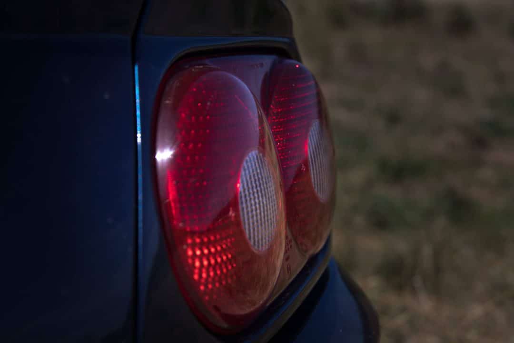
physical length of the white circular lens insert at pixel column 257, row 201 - 7.2 centimetres
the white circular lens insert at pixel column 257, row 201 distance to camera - 64.7 centimetres
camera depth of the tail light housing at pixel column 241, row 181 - 63.1 centimetres
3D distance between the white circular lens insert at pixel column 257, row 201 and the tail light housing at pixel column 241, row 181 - 2.5 centimetres
